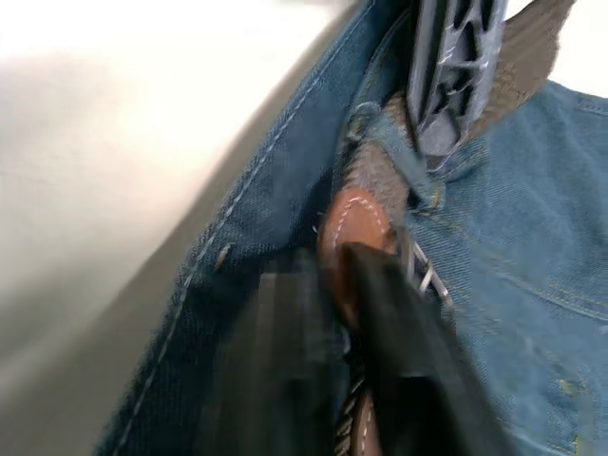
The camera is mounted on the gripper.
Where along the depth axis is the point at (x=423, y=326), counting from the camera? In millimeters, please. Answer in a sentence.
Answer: The camera is separated from the point at (x=423, y=326) by 65 mm.
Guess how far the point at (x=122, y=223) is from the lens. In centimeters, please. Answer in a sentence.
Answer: The z-distance from the camera to the point at (x=122, y=223) is 9.8 cm.
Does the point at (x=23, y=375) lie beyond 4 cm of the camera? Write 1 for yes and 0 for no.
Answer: 1
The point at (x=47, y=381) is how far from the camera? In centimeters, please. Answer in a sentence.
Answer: The point at (x=47, y=381) sits 8.6 cm from the camera.
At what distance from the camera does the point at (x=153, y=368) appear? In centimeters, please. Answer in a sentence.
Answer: The point at (x=153, y=368) appears at a camera distance of 7.9 cm.
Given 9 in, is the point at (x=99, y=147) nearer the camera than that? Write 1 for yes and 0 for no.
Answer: 1
